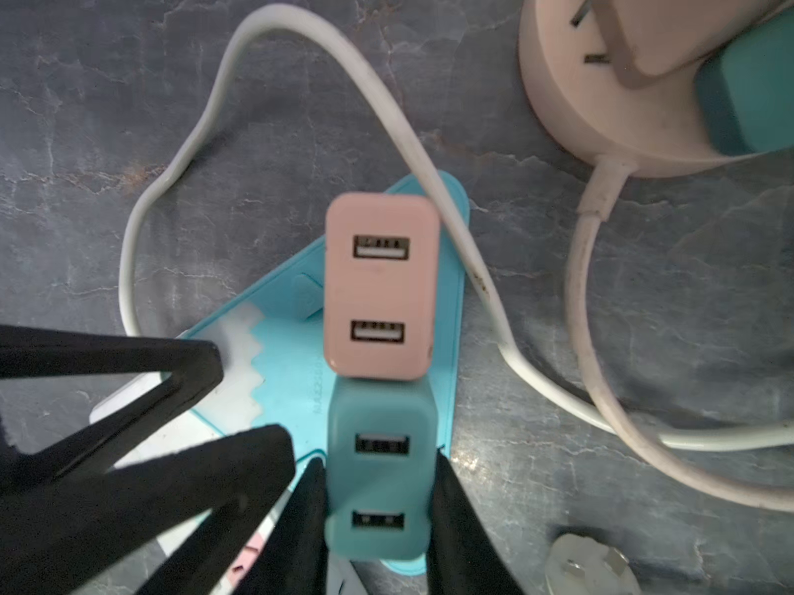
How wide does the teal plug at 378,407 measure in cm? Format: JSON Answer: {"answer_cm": 2.5}
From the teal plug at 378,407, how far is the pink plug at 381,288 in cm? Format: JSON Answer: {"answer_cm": 2.5}
